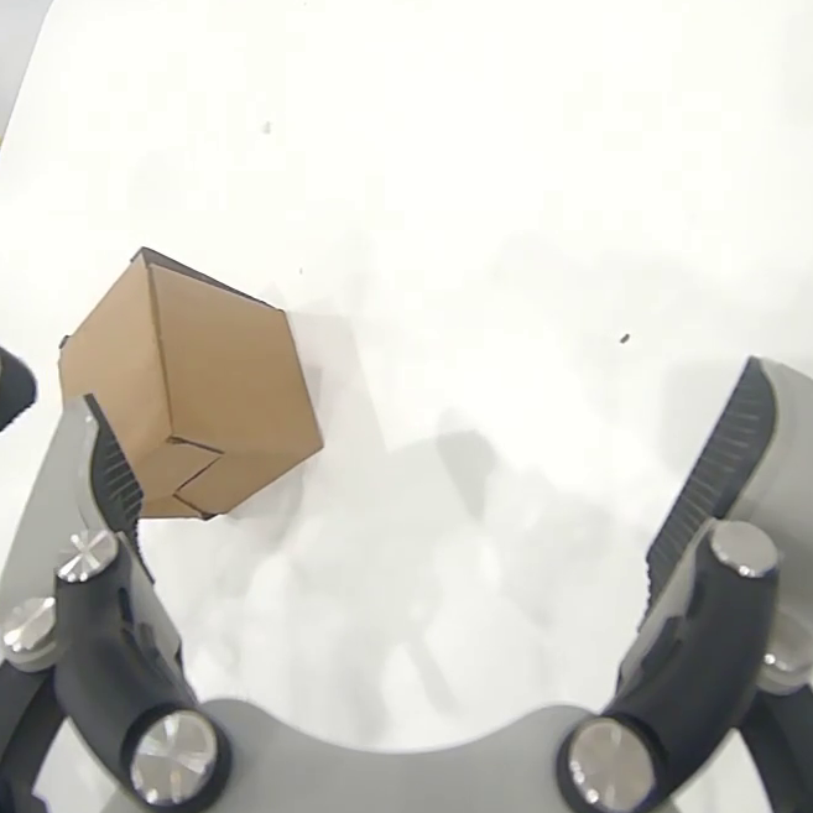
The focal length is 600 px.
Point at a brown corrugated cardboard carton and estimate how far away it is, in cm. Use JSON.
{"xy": [192, 368], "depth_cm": 24.1}
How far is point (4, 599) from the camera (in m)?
0.08
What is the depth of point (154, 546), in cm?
33.7
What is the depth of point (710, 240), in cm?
19.5
